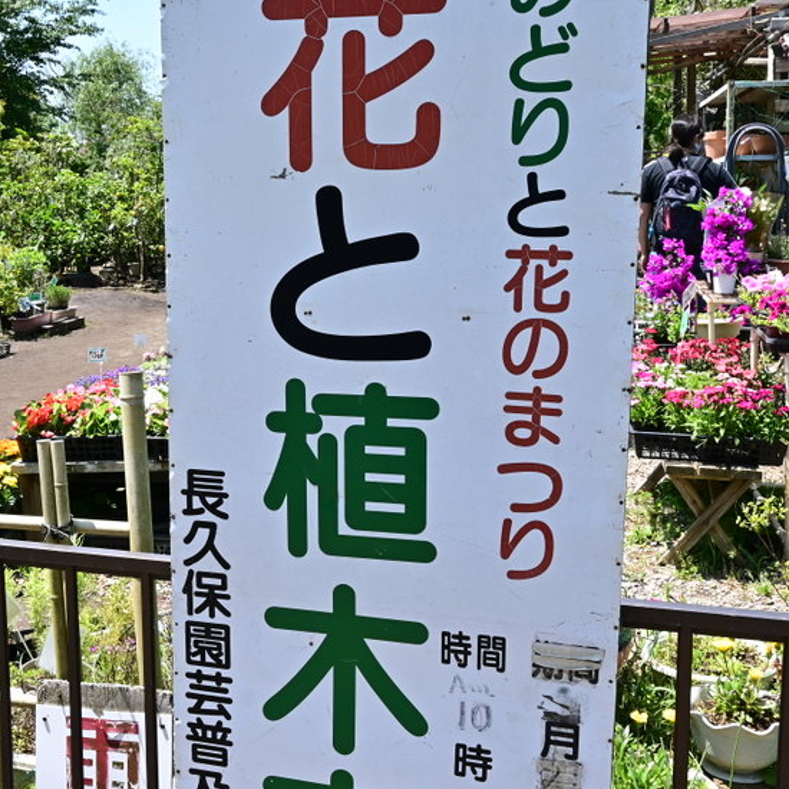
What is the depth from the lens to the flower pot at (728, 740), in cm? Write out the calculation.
Edges: (717, 681), (718, 777)
True size parallel to the image plane ≈ 28.7 cm
Apparent size = √((718 − 717)² + (777 − 681)²) = 96 px
Focal length ≈ 1090 px
Distance from the camera = focal length × true size ÷ apparent size = 1090 × 28.7 ÷ 96 = 325.9 cm
